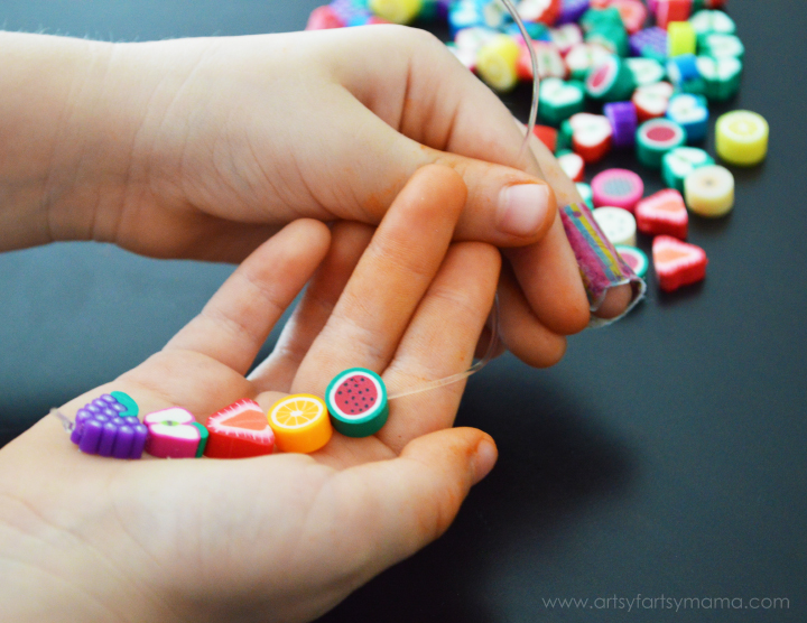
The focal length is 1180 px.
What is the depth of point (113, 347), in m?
0.22
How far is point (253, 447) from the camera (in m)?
0.17
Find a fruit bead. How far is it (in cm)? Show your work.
Location: (110, 427)
Endpoints: (75, 419), (147, 436)
Apparent size = sqrt((147 - 75)^2 + (436 - 419)^2) = 74 px
Real size: about 1.0 cm
Distance = focal length * real size / apparent size = 1180 * 1.0 / 74 = 15.9 cm
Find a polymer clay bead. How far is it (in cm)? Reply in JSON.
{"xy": [239, 431], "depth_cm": 17.4}
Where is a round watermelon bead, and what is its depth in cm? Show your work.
Location: (358, 402)
Endpoints: (352, 368), (362, 436)
Apparent size = sqrt((362 - 352)^2 + (436 - 368)^2) = 69 px
Real size: about 1.1 cm
Distance = focal length * real size / apparent size = 1180 * 1.1 / 69 = 18.8 cm
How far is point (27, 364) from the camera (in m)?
0.22
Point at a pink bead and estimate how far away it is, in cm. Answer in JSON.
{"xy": [172, 434], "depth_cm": 17.0}
